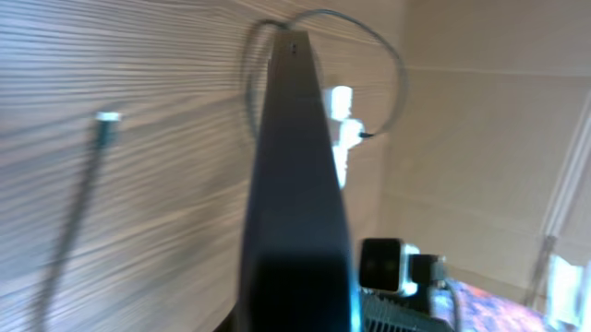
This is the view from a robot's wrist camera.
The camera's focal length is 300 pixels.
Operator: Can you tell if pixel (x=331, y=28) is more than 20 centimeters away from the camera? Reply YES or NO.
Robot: YES.
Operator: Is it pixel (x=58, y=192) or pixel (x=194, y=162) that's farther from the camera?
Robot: Pixel (x=194, y=162).
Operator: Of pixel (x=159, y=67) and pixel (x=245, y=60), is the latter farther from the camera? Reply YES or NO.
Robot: YES.
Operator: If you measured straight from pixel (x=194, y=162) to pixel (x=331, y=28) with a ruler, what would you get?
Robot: ~34.3 centimeters.
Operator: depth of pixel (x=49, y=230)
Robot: ~23.2 centimeters.
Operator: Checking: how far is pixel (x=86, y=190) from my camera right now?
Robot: ~24.8 centimeters.
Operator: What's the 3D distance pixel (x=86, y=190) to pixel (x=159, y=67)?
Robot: ~12.6 centimeters.
